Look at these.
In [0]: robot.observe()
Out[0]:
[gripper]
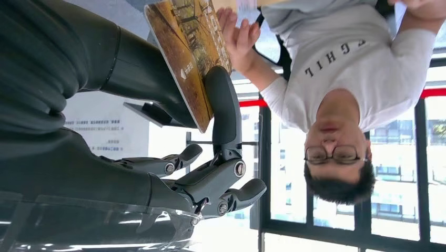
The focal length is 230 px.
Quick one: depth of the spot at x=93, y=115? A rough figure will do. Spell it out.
three hundred forty centimetres

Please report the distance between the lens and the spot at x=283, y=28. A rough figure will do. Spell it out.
eighty-nine centimetres

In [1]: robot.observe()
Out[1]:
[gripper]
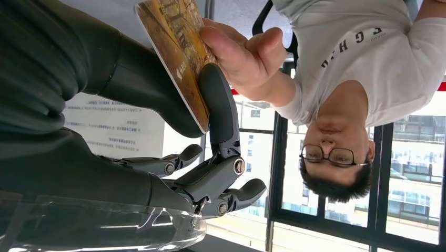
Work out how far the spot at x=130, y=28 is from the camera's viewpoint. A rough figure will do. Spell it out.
two hundred sixty centimetres

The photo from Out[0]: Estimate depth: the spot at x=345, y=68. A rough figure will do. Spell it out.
seventy-four centimetres

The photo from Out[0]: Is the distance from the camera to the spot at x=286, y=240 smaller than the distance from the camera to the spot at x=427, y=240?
no

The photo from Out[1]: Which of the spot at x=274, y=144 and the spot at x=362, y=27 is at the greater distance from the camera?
the spot at x=274, y=144

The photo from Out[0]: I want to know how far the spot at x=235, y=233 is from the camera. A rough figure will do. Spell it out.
three hundred fifty-five centimetres

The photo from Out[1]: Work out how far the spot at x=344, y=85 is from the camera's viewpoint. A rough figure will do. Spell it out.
sixty-eight centimetres

